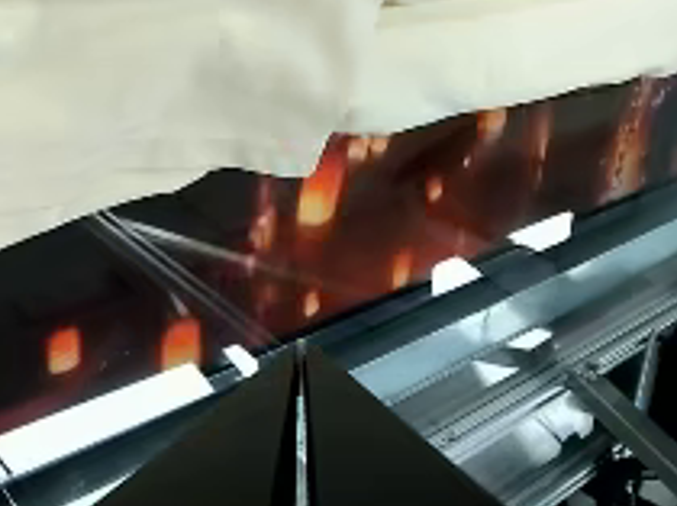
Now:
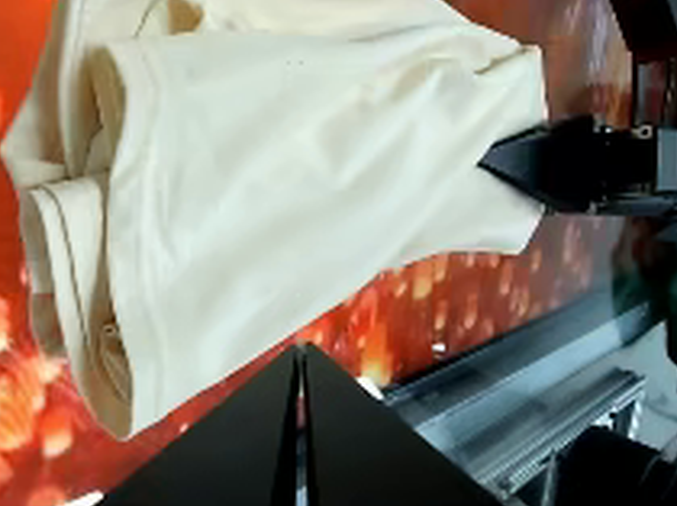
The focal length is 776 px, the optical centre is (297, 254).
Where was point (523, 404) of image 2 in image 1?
[620, 283]
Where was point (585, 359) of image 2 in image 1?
out of view
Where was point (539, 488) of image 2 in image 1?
[636, 369]
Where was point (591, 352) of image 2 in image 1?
out of view
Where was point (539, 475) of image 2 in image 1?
[635, 356]
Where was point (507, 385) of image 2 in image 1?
[600, 263]
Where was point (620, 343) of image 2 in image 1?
out of view
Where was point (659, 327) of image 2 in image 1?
out of view
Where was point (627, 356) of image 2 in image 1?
out of view
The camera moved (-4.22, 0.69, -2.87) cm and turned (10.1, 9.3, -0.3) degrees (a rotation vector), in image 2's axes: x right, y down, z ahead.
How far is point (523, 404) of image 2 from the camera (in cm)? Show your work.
Same point in image 1: (620, 283)
Lens distortion: small
With the camera's turn undone = (620, 283) rotated by (-10.1, -9.3, 0.3) degrees = (485, 419)
Shift in x = 485 - 523 = -38 px
Pixels from centre = 485 - 297 = 188 px
Depth = (focal length * move right - pixels from centre * move ahead) / shift = (776 * (-4.22) - 188 * (-2.87)) / (-38) = (-3274.72 - (-539.56)) / (-38) = -2735.16 / (-38) = 72.0 cm
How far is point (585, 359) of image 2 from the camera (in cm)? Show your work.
Same point in image 1: out of view, so can't triangulate
Estimated depth: about 79.4 cm
